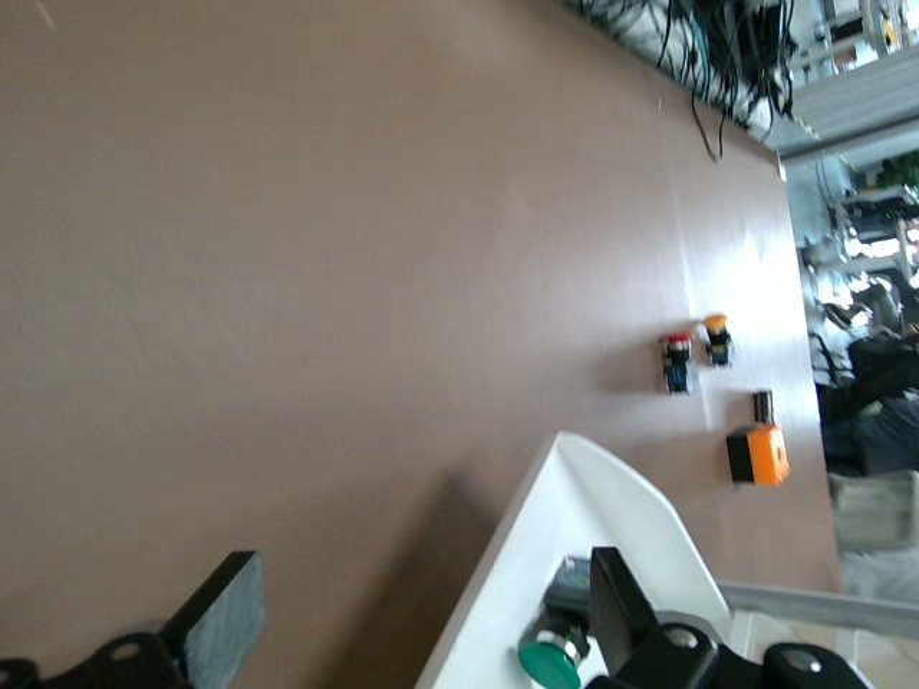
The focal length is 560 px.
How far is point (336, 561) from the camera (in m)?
0.337
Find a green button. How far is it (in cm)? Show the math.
Location: (543, 661)
Endpoints: (523, 666), (573, 666)
Size in pixels = 573 - 523 = 50 px
Actual size ~ 2.9 cm
Distance = focal length * actual size / size in pixels = 560 * 2.9 / 50 = 32.5 cm
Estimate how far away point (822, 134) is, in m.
1.226
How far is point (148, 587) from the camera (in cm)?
26.1
